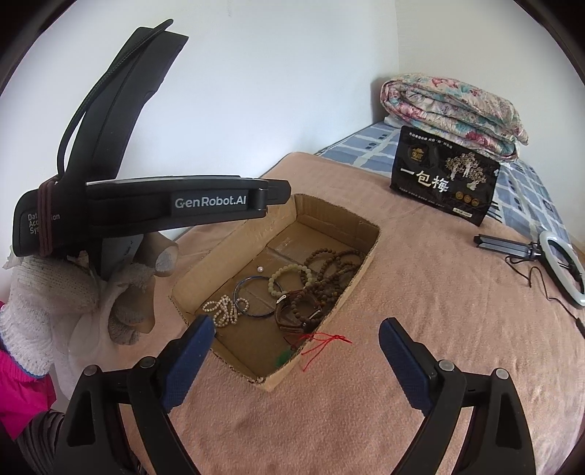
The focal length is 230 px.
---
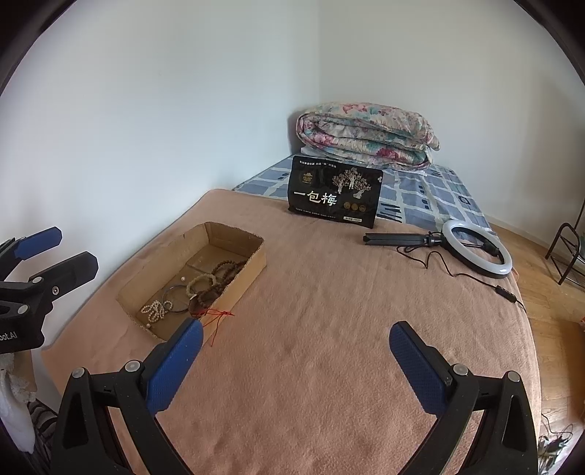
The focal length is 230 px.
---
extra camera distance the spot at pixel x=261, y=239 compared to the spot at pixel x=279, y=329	8.0 centimeters
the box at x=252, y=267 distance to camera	39.1 centimeters
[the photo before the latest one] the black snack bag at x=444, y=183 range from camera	37.8 centimeters
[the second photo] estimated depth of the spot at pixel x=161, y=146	47.9 centimeters
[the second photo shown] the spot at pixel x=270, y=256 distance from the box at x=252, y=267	8.6 centimeters
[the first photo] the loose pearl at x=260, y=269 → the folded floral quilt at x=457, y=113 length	105.3 centimeters
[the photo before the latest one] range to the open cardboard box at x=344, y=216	33.5 centimeters
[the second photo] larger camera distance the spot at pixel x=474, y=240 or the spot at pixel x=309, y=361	the spot at pixel x=474, y=240
